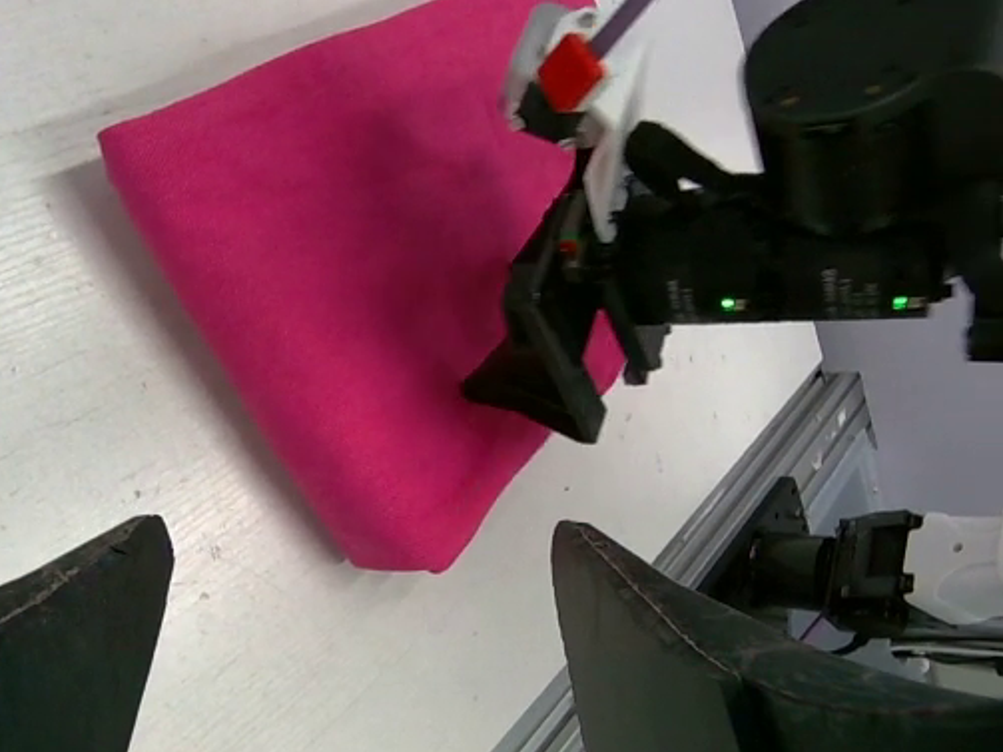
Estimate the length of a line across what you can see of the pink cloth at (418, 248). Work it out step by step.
Actual size ~ 22.6 cm
Edge pixels: (331, 38), (513, 474)
Size in pixels = sqrt((513 - 331)**2 + (474 - 38)**2) = 472 px
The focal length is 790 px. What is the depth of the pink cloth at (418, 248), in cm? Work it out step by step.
Depth = focal length * actual size / size in pixels = 790 * 22.6 / 472 = 37.8 cm
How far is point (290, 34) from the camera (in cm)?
38.3
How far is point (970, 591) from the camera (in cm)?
50.2
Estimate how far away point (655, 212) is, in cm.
31.6
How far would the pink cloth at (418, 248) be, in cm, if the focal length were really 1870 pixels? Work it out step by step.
Depth = focal length * actual size / size in pixels = 1870 * 22.6 / 472 = 89.5 cm
